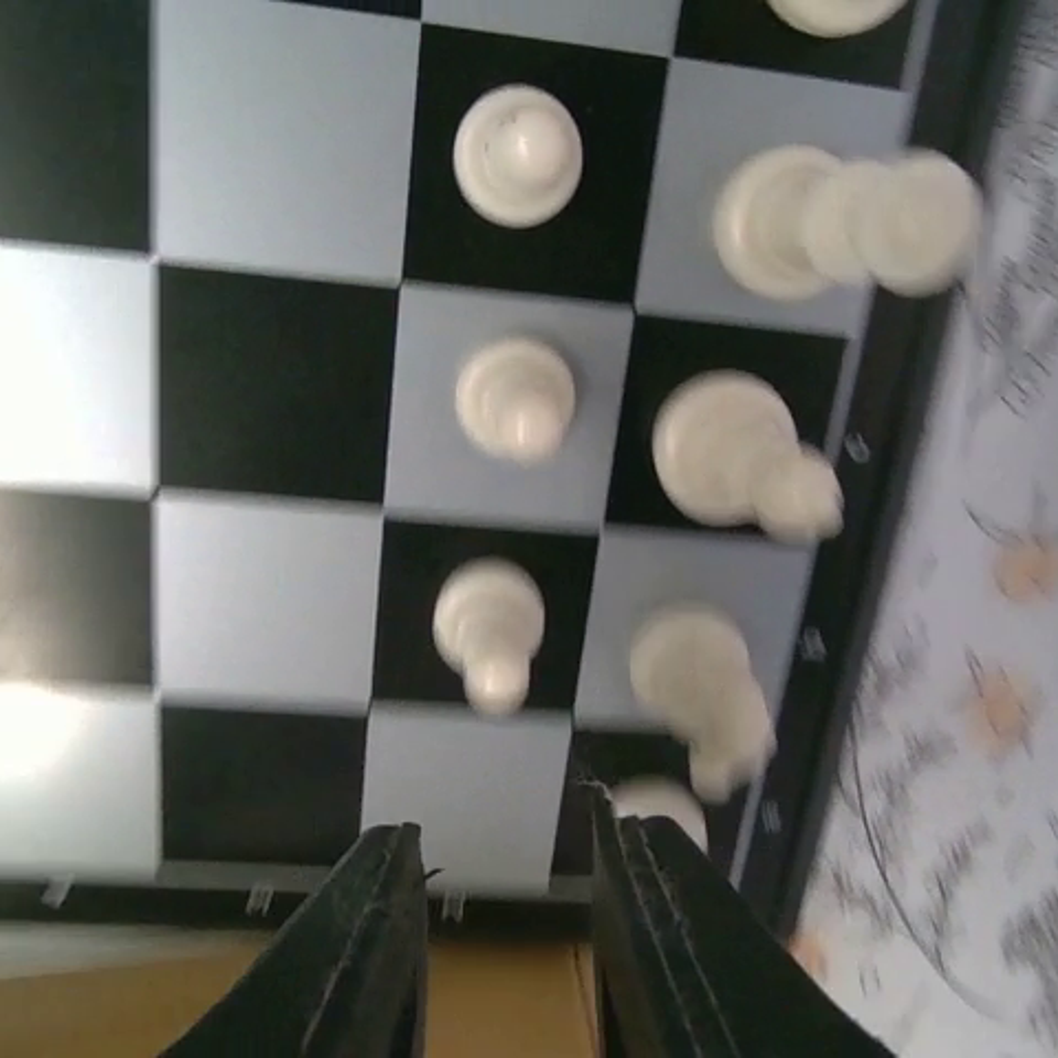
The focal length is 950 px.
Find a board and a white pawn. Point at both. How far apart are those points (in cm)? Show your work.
Board: pixel (49, 276), depth ≈ 12.1 cm
White pawn: pixel (490, 611), depth ≈ 13.6 cm
Gap across the image ≈ 7.2 cm
Depth gap = 13.6 - 12.1 = 1.5 cm
Straight-line distance = √(gap across the image² + depth gap²) = √(7.2² + 1.5²) = 7.4 cm
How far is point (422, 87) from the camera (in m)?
0.118
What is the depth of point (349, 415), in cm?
13.0
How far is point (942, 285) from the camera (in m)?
0.132
